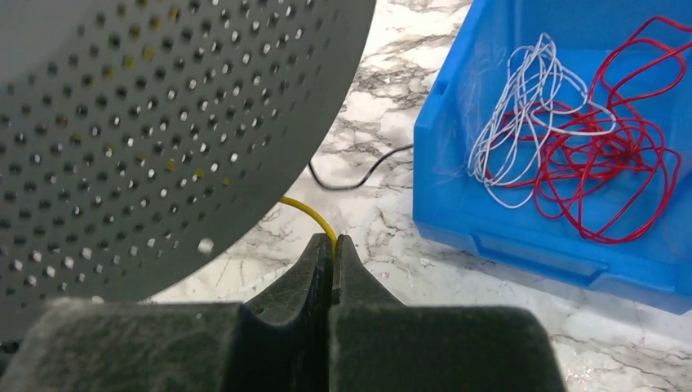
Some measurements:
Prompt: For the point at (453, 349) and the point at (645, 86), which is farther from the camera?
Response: the point at (645, 86)

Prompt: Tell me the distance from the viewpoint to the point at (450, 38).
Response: 39.5 cm

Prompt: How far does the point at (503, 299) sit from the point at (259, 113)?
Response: 23.3 cm

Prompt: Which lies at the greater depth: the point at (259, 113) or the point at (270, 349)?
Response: the point at (259, 113)

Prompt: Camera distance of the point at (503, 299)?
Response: 24.9 cm

